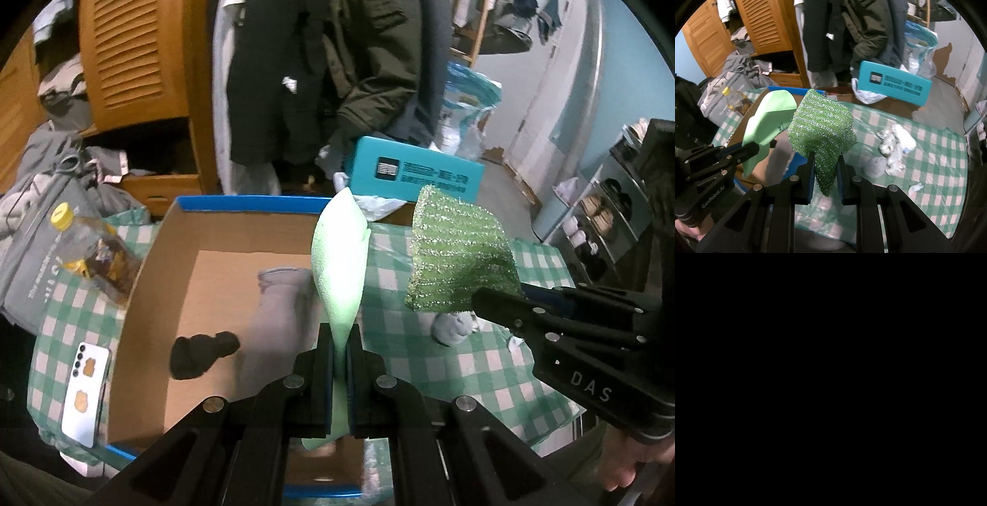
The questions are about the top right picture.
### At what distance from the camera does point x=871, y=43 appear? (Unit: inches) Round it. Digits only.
14

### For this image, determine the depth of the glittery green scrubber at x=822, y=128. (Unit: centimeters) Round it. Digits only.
12

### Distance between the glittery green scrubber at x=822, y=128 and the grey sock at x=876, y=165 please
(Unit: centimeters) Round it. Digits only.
21

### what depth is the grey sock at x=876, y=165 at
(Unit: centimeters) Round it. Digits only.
26

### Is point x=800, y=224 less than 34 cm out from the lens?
yes

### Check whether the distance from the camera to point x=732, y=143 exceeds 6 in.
yes

